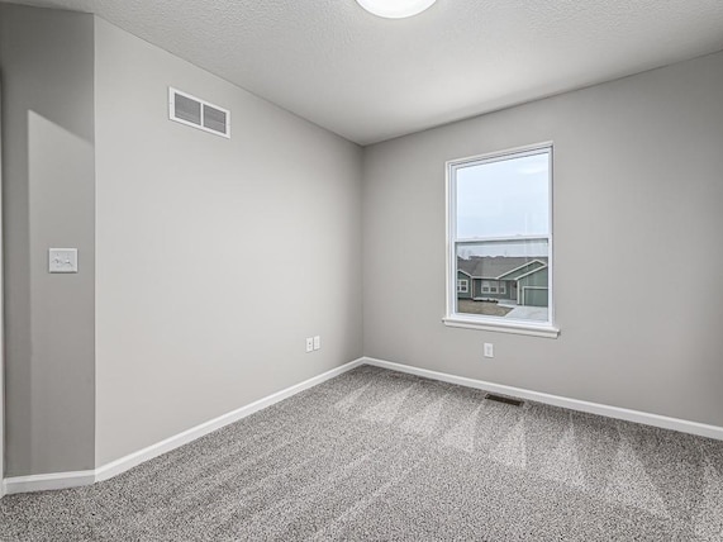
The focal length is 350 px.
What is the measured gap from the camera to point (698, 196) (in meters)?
2.34

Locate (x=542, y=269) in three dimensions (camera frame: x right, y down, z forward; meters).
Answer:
(1.60, -0.02, 3.04)

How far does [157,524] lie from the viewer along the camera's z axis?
1.64 m

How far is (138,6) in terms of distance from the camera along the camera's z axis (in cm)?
189

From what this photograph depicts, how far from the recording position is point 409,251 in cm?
376

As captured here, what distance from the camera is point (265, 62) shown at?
241cm

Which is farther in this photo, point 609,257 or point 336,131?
point 336,131

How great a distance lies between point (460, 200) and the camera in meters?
3.52

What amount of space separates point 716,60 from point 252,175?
3.35 m

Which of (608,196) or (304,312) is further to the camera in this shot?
(304,312)

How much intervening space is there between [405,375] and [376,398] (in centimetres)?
69

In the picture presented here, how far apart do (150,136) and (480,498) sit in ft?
9.35

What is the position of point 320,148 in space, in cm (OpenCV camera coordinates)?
(-41, -124, 354)

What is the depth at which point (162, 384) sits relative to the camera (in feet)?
7.49

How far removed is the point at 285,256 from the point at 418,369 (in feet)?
6.05

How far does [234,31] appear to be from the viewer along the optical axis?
208 cm

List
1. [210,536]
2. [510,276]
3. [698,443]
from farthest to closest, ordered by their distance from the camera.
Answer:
[510,276], [698,443], [210,536]

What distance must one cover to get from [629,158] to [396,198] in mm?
2049

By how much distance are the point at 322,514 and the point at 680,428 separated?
2544mm

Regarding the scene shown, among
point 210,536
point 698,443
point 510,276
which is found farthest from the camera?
point 510,276

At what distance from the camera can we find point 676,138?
94.6 inches

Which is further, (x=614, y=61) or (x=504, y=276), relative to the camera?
(x=504, y=276)

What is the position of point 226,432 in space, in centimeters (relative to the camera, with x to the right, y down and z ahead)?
(-99, 118, 254)
